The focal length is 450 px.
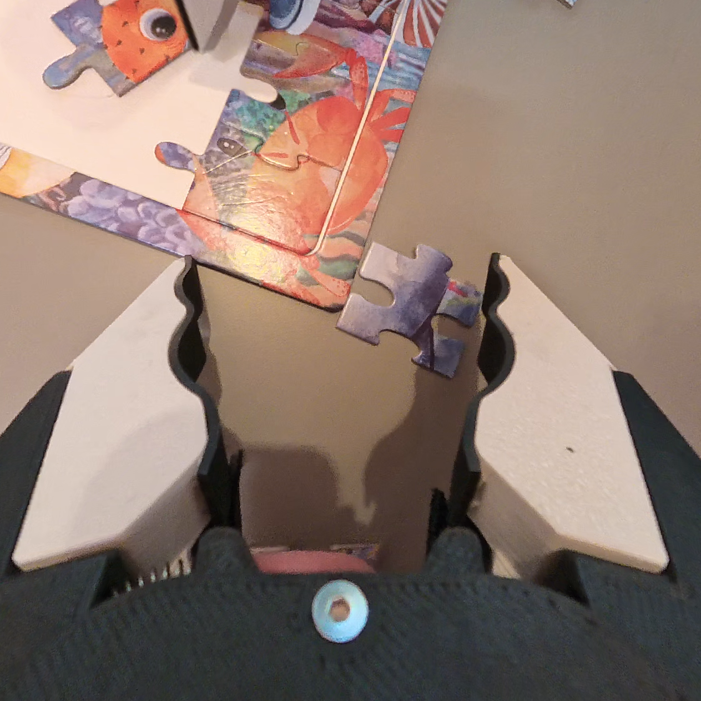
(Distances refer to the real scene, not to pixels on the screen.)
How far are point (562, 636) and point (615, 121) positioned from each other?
0.200m

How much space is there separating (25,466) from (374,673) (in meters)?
0.059

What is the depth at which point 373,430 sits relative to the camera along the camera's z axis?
0.160m

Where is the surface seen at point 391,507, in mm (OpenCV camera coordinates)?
(13, 53, 162)

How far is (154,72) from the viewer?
14.3 cm

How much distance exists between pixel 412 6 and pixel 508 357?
0.152m

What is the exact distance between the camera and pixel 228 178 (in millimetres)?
149

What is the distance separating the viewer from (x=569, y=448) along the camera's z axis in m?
0.075

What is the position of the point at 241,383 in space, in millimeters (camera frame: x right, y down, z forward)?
(-37, 10, 151)

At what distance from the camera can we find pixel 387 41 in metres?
0.159

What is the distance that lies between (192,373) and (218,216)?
0.225 feet

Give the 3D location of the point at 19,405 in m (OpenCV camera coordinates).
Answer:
(-0.102, 0.016, 0.138)

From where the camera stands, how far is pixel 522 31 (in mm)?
171

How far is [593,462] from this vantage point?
0.239 feet

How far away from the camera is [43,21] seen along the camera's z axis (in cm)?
13.6

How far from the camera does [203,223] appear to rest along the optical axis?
14.8 centimetres
